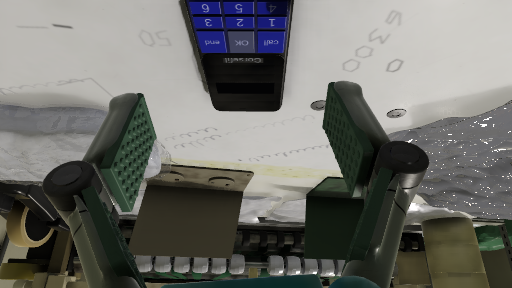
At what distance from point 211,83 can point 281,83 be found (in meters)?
0.043

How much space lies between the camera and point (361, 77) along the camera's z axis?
203mm

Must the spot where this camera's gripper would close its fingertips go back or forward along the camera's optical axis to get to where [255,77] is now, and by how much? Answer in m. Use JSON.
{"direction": "forward", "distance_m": 0.051}

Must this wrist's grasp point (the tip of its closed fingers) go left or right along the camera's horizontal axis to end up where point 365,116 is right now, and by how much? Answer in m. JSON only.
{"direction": "right", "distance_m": 0.047}

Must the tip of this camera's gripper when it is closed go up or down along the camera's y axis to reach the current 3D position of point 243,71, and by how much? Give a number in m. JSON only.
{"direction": "up", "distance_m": 0.031}

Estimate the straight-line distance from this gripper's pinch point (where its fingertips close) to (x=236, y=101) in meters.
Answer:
0.078

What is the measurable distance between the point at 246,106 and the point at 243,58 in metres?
0.050

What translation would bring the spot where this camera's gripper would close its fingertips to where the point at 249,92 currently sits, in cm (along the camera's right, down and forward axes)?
(0.3, -2.2, 6.5)

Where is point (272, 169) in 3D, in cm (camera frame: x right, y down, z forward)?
(1.9, 3.0, 36.6)

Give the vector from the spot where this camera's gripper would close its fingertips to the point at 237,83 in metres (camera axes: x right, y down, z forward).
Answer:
(-0.004, -0.026, 0.056)

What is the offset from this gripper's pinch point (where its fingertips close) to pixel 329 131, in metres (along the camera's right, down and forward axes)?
(0.040, 0.005, 0.001)

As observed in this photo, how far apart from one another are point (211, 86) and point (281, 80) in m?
0.044

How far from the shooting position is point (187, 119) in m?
0.259

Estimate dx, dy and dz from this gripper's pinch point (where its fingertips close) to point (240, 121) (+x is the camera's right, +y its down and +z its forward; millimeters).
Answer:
(-5, -8, 125)

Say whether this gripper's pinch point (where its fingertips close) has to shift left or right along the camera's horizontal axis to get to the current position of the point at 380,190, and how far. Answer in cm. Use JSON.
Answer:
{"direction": "right", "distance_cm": 4.3}

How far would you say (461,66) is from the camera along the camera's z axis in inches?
7.55

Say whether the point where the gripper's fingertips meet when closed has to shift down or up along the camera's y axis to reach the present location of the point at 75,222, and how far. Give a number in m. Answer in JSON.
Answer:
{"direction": "down", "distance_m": 0.034}

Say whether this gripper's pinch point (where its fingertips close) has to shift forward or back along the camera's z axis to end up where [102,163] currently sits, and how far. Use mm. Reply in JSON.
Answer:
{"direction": "back", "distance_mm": 35}

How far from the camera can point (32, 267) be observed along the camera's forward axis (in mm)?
548

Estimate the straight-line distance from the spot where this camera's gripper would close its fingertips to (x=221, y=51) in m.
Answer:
0.049
